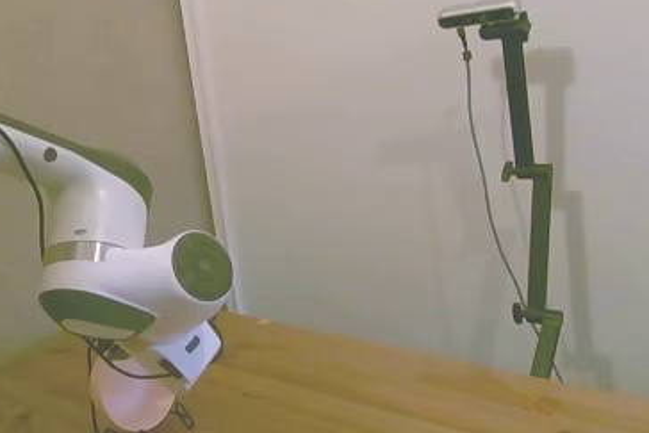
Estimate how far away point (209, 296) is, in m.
0.647
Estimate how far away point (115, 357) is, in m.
0.896
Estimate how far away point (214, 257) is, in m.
0.664
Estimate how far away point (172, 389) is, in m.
0.838
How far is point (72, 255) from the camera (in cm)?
64.1
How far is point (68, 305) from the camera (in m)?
0.632
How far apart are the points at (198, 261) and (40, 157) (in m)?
0.171
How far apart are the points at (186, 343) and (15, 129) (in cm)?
30.1
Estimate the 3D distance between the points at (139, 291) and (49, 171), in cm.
13.9
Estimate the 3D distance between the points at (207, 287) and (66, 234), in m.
0.141
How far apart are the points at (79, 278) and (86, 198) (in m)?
0.082
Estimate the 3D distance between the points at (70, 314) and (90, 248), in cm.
6.2
